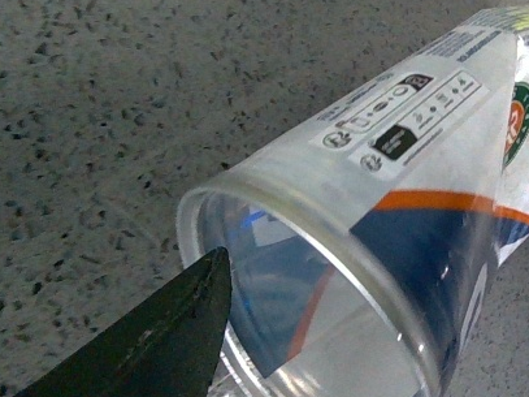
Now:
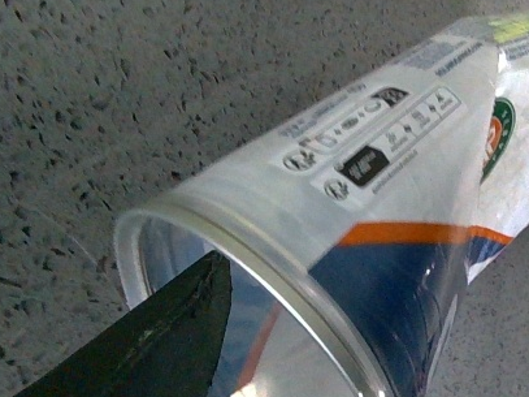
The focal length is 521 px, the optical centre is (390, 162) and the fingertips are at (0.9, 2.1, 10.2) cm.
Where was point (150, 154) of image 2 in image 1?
[202, 147]
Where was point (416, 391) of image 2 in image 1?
[451, 345]
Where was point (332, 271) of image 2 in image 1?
[370, 230]
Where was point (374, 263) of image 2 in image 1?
[408, 225]
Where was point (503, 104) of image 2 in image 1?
[524, 89]
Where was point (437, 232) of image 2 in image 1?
[464, 200]
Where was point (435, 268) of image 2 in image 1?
[463, 233]
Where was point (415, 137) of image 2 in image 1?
[440, 116]
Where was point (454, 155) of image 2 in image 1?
[477, 132]
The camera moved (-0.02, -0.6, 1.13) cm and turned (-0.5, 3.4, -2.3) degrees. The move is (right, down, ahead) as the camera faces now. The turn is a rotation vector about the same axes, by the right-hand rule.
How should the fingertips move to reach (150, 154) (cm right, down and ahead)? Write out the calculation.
Same point in image 1: (202, 147)
Lens distortion: small
Corrected for the turn = (202, 147) rotated by (0.5, -3.4, 2.3) degrees = (167, 134)
Shift in y = 134 - 154 = -20 px
Pixels from centre = 134 - 162 = -28 px
Depth = (focal length * move down - pixels from centre * move ahead) / shift = (521 * (-0.6) - (-28) * 1.13) / (-20) = (-312.6 - (-31.64)) / (-20) = -280.96 / (-20) = 14.0 cm
Right of the camera = (x - centre x) * depth / focal length = (150 - 390) * 14.0 / 521 = -6.4 cm
Down from the camera = (y - centre y) * depth / focal length = (154 - 162) * 14.0 / 521 = -0.2 cm
From the fingertips = (right, down, depth) - fingertips = (-6.4, -0.2, 14.0) - (0.9, 2.1, 10.2) = (-7.3, -2.3, 3.8) cm
Would the fingertips close on that exact spot? no
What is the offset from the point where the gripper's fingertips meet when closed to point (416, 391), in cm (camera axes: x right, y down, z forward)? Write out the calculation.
Same point in image 1: (451, 345)
Lens distortion: small
Corrected for the turn = (451, 345) rotated by (0.5, -3.4, 2.3) degrees = (412, 341)
Shift in y = 341 - 391 = -50 px
Pixels from centre = 341 - 162 = 179 px
Depth = (focal length * move down - pixels from centre * move ahead) / shift = (521 * (-0.6) - 179 * 1.13) / (-50) = (-312.6 - 202.27) / (-50) = -514.87 / (-50) = 10.3 cm
Right of the camera = (x - centre x) * depth / focal length = (416 - 390) * 10.3 / 521 = 0.5 cm
Down from the camera = (y - centre y) * depth / focal length = (391 - 162) * 10.3 / 521 = 4.5 cm
From the fingertips = (right, down, depth) - fingertips = (0.5, 4.5, 10.3) - (0.9, 2.1, 10.2) = (-0.4, 2.4, 0.1) cm
Would the fingertips close on that exact spot? no
